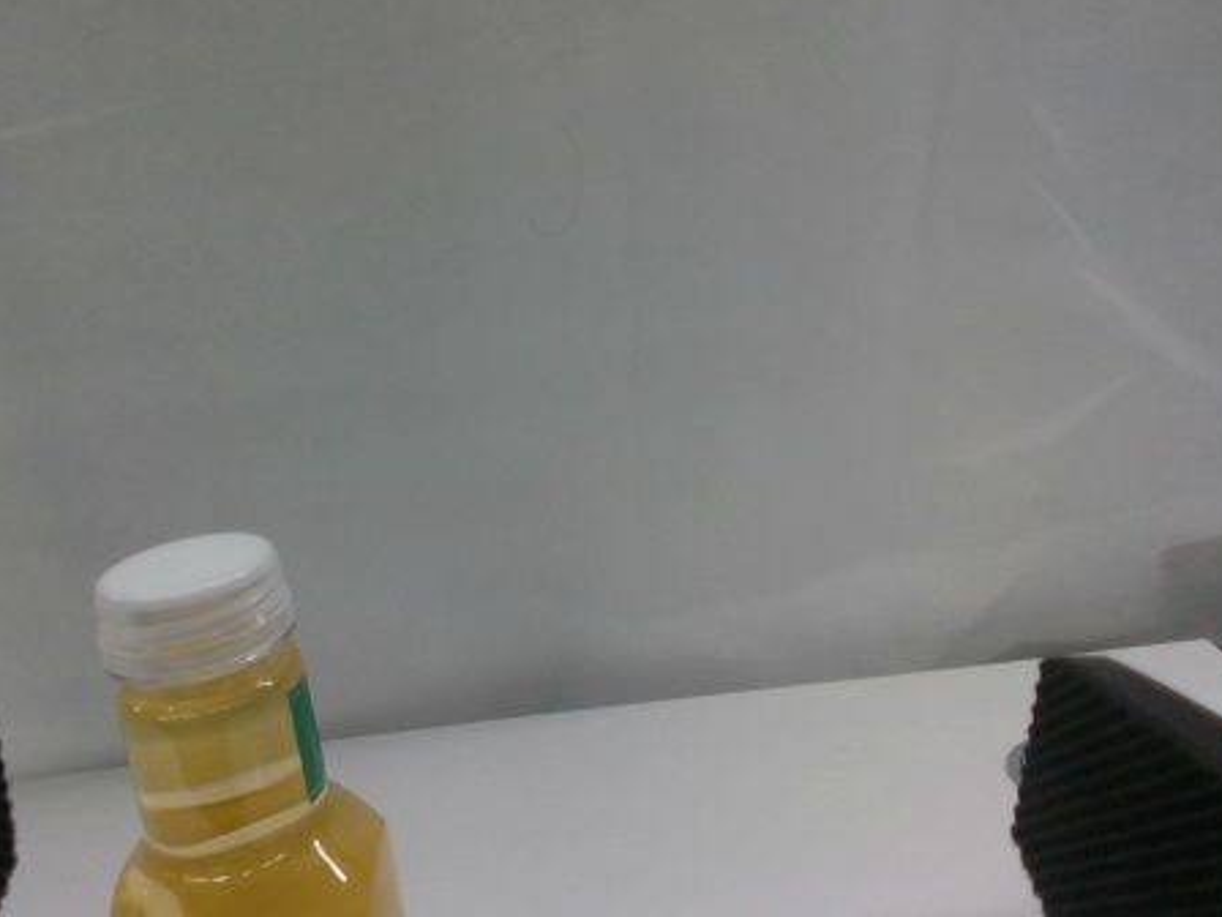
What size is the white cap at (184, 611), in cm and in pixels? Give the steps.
Real size ≈ 3.8 cm
Edges: (98, 631), (287, 589)
Size in the image = √((287 − 98)² + (631 − 589)²) = 194 px
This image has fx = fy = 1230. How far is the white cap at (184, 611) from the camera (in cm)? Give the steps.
Distance from the camera = focal length × real size / size in the image = 1230 × 3.8 / 194 = 24.1 cm
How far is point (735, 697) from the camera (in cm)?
59.1
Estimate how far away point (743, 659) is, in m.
0.612
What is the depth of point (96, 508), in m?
0.578
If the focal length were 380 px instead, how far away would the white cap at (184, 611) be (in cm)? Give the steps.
Distance from the camera = focal length × real size / size in the image = 380 × 3.8 / 194 = 7.4 cm
